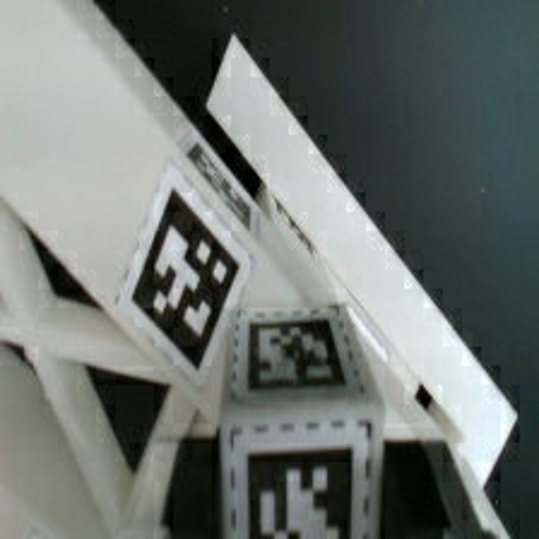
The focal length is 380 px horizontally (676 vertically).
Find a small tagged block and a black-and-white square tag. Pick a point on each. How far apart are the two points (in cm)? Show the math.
Small tagged block: pixel (301, 422), depth ≈ 6.6 cm
Black-and-white square tag: pixel (186, 270), depth ≈ 9.6 cm
Offset across the image ≈ 3.1 cm
Depth offset = 9.6 − 6.6 = 3.0 cm
Total distance = √(offset across the image² + depth offset²) = √(3.1² + 3.0²) = 4.3 cm
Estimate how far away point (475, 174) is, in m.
0.194
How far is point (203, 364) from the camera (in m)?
0.100
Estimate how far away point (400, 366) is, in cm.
17.7
